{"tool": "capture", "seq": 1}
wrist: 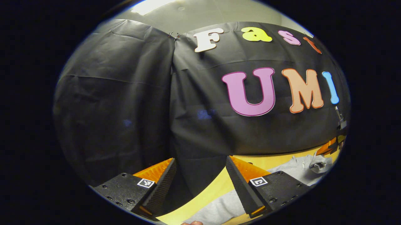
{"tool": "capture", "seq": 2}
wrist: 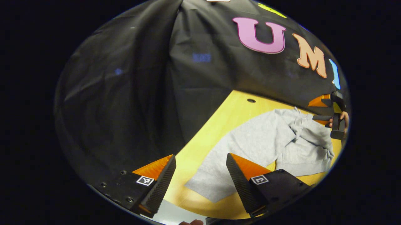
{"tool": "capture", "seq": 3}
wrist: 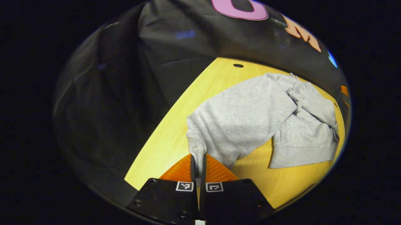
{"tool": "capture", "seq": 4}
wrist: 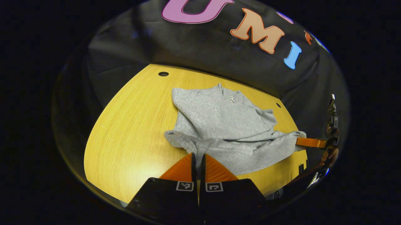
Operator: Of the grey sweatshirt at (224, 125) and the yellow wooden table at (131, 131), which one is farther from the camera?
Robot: The grey sweatshirt is the farther one.
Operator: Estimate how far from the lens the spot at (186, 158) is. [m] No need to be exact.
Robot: It's roughly 0.12 meters from the lens.
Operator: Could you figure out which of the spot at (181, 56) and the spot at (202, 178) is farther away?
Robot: The spot at (181, 56) is further.
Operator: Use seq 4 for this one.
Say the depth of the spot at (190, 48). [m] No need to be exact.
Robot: It's 0.38 meters away.
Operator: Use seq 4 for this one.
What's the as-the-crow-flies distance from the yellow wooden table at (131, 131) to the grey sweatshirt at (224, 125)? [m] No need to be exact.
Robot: Close to 0.27 meters.
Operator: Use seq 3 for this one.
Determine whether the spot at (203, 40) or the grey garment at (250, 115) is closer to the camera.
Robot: The closer one is the grey garment at (250, 115).
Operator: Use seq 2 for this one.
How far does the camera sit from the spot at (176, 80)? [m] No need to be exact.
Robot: Looks like 0.64 meters.
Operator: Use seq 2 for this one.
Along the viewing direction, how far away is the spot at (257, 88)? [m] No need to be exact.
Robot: Somewhere near 0.57 meters.
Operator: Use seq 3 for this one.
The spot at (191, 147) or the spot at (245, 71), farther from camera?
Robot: The spot at (245, 71) is farther.
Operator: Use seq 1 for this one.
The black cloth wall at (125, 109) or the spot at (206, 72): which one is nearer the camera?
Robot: It looks like the black cloth wall at (125, 109) is nearer.
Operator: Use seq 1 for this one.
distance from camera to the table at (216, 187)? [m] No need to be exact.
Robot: That's 0.34 meters.
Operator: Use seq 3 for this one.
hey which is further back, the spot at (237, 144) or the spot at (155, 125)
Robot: Looks like the spot at (155, 125).
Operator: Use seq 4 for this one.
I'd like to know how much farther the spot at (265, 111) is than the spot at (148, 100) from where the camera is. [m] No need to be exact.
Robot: I'd say 0.06 meters.
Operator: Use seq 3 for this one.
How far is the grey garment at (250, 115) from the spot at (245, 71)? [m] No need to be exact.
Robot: Straight line: 0.30 meters.
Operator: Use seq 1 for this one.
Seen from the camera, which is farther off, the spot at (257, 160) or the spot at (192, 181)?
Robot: It's the spot at (192, 181).
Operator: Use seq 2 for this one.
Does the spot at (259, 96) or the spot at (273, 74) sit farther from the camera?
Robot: the spot at (259, 96)
